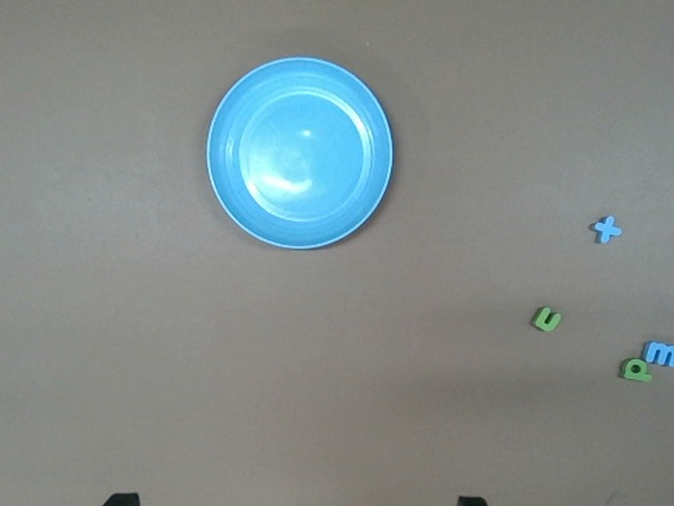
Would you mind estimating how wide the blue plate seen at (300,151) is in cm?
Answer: 20.0 cm
